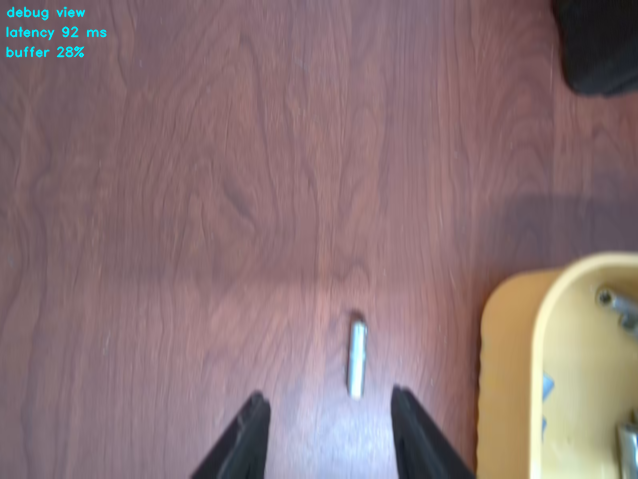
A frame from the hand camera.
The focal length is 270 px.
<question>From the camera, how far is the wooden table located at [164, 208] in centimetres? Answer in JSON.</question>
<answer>{"answer_cm": 19.9}</answer>
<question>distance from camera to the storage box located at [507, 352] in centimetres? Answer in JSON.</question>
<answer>{"answer_cm": 15.5}</answer>
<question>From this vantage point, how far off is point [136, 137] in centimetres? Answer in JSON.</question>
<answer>{"answer_cm": 20.3}</answer>
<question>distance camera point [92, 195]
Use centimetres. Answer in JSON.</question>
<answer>{"answer_cm": 19.9}</answer>
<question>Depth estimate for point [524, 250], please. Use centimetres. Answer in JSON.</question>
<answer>{"answer_cm": 20.1}</answer>
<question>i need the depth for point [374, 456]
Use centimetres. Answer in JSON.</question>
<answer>{"answer_cm": 18.5}</answer>
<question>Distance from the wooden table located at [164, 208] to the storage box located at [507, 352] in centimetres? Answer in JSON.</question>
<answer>{"answer_cm": 24.4}</answer>
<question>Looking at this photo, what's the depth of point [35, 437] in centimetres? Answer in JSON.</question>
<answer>{"answer_cm": 18.6}</answer>
